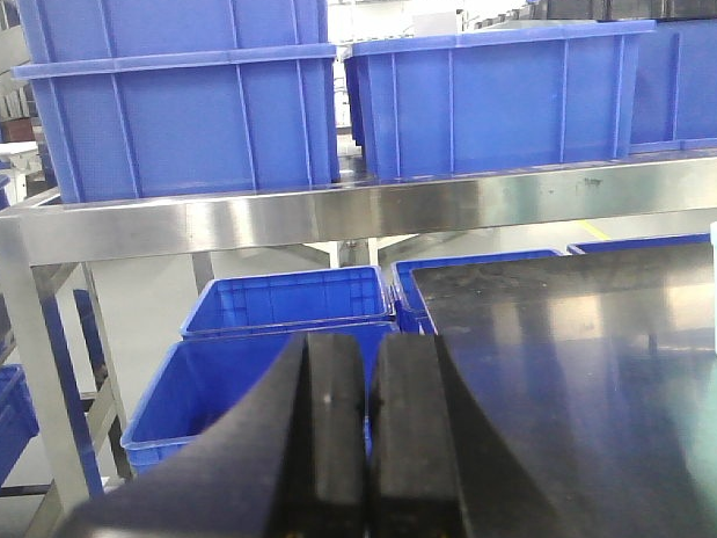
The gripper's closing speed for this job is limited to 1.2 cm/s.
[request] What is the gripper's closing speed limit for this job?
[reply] 1.2 cm/s
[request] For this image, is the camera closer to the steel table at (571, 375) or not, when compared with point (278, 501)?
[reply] No.
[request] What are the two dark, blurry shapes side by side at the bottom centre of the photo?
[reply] Gripper fingers
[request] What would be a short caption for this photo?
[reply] Blue crates on a metal rack
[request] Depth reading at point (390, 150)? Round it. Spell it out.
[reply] Twenty-seven inches.
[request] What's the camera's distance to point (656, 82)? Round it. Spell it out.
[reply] Thirty-one inches.
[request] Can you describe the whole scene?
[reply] Large blue plastic crates stand in a row on a long metal rack, with more blue crates lower down beneath it. A dark, shiny surface fills the right side, and two blurry dark gripper fingers reach in from the bottom.
